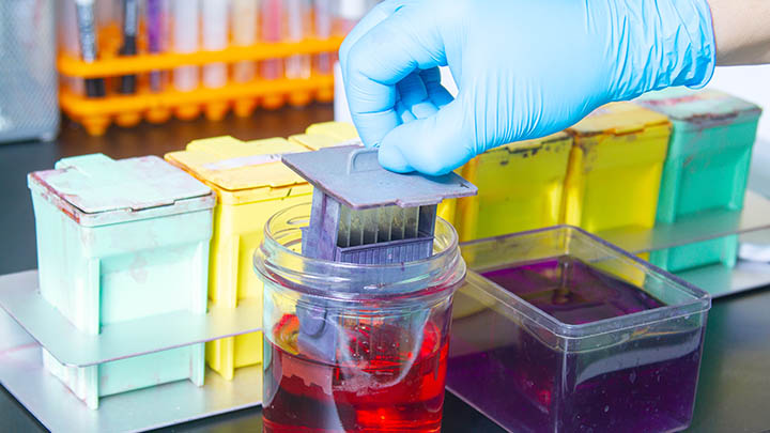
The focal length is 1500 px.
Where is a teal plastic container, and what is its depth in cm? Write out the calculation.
Pixel: (122, 261)
Endpoints: (109, 158), (135, 387)
Apparent size = sqrt((135 - 109)^2 + (387 - 158)^2) = 230 px
Real size ≈ 10.0 cm
Depth = focal length * real size / apparent size = 1500 * 10.0 / 230 = 65.2 cm
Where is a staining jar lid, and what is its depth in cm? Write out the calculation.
Pixel: (120, 189)
Endpoints: (28, 183), (212, 196)
Apparent size = sqrt((212 - 28)^2 + (196 - 183)^2) = 184 px
Real size ≈ 8.0 cm
Depth = focal length * real size / apparent size = 1500 * 8.0 / 184 = 65.2 cm
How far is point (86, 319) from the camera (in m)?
0.64
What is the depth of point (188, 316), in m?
0.66
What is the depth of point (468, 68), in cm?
60.5
